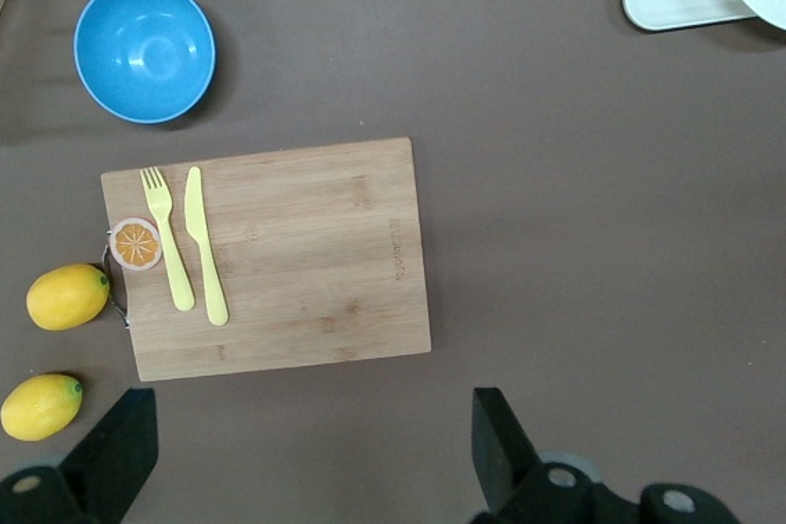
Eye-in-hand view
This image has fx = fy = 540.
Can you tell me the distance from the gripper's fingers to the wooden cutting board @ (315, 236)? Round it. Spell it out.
Forty-two centimetres.

